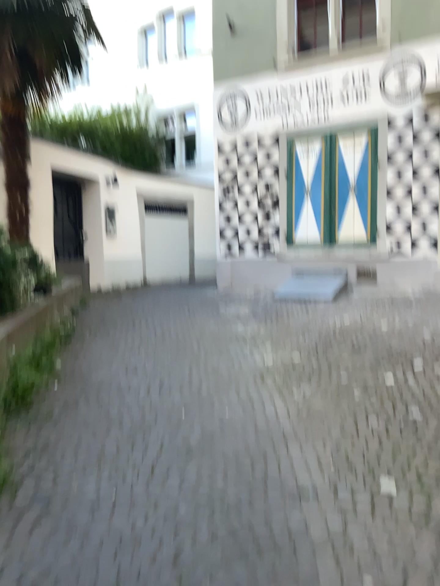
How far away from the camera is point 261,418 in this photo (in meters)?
3.09

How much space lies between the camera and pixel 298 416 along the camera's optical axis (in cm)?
313

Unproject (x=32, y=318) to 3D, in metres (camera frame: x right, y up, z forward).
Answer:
(-1.64, -0.28, 4.30)

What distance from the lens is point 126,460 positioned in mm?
2510

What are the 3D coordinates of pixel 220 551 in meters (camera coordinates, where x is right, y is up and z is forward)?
(0.00, -1.01, 1.87)

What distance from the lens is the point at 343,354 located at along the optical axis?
444 centimetres

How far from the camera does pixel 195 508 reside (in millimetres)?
2127

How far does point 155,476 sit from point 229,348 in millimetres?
2504

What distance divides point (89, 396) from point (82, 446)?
766mm

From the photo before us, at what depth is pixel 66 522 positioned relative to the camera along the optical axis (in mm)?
2016

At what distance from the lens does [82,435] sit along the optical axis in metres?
2.77

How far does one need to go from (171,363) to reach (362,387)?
1.59 metres

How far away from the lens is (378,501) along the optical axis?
218 cm

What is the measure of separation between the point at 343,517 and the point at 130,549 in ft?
2.93

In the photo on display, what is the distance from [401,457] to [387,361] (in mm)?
1680

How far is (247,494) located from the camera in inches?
88.6

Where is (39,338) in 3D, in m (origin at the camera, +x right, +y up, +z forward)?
(-1.53, -0.45, 4.18)

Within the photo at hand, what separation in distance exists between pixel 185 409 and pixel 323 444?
924mm
